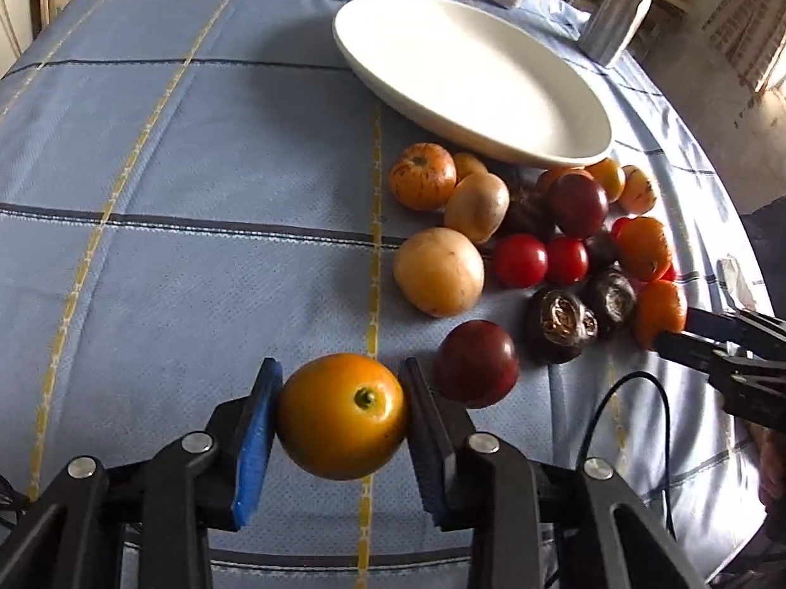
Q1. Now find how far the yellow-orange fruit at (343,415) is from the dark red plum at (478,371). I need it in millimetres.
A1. 82 mm

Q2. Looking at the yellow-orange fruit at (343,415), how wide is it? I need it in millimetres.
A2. Maybe 35 mm.

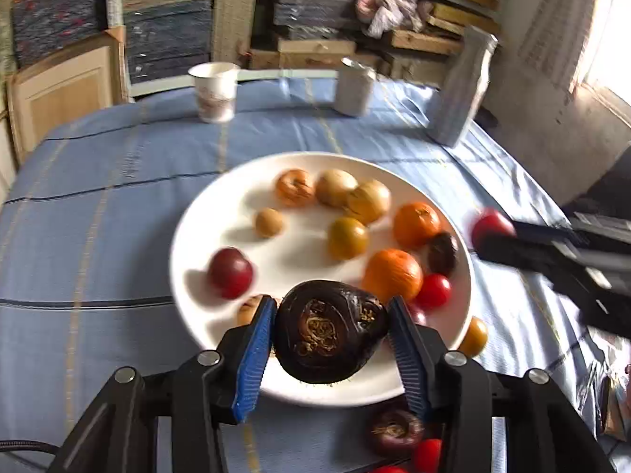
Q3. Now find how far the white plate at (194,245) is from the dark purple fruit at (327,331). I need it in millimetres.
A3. 165 mm

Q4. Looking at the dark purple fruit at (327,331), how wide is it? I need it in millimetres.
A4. Maybe 41 mm.

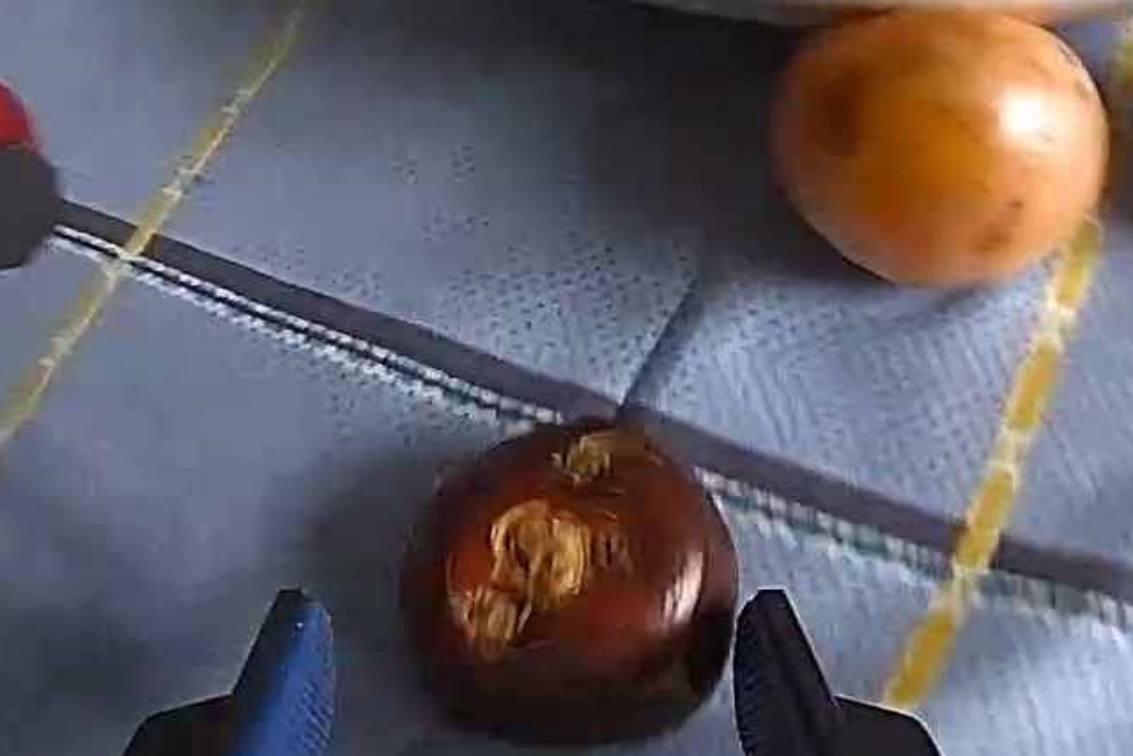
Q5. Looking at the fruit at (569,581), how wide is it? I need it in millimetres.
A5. Maybe 39 mm.

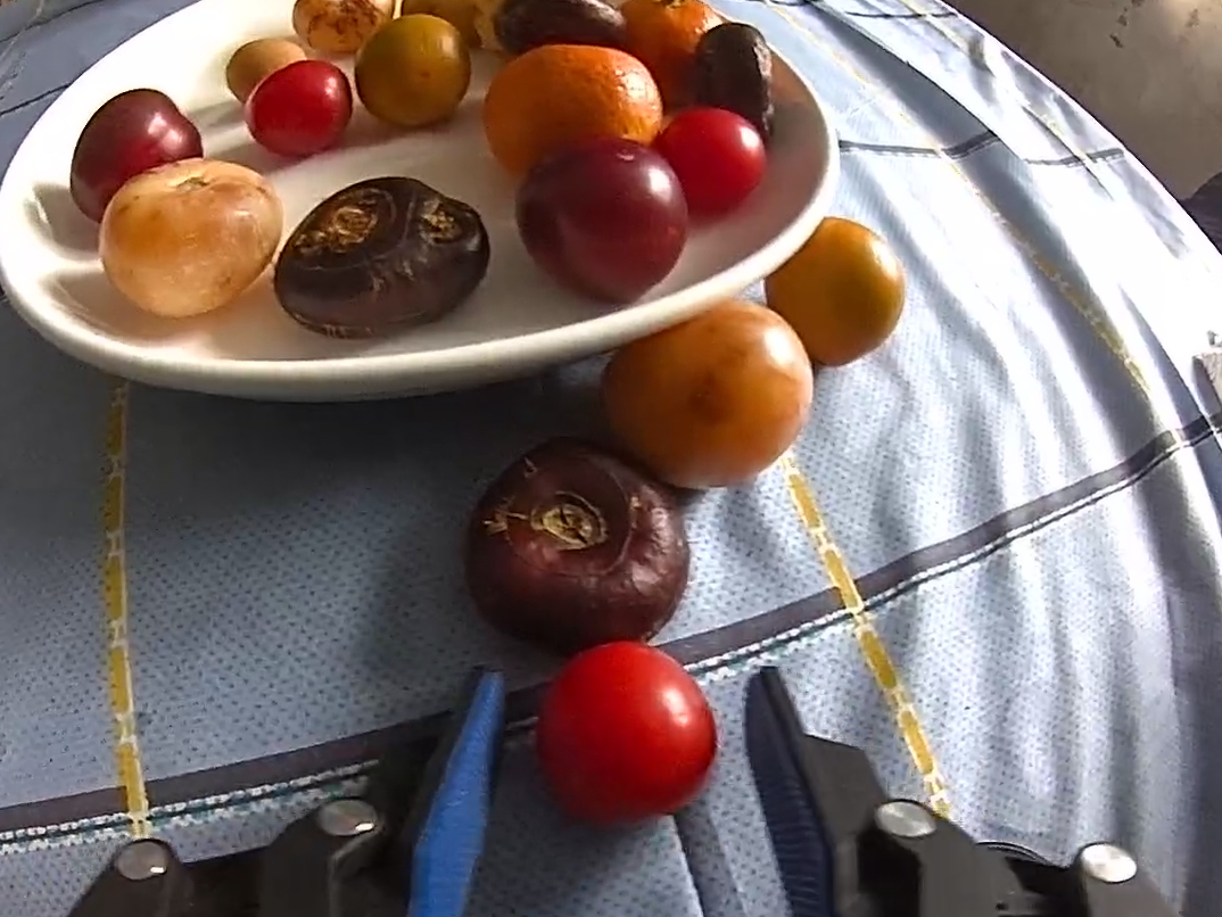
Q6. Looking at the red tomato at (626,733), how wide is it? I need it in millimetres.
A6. Maybe 29 mm.

